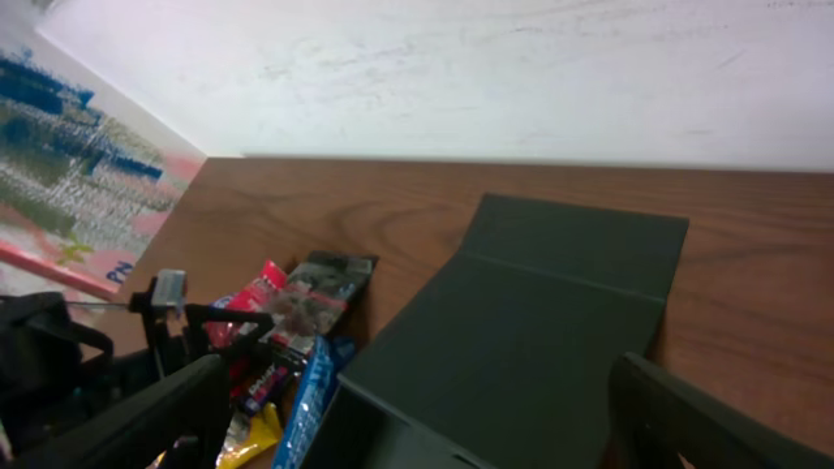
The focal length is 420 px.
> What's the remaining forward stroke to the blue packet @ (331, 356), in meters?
0.268 m ahead.
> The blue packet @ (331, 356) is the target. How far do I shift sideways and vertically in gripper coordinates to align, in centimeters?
Move 8.5 cm left and 22.3 cm down.
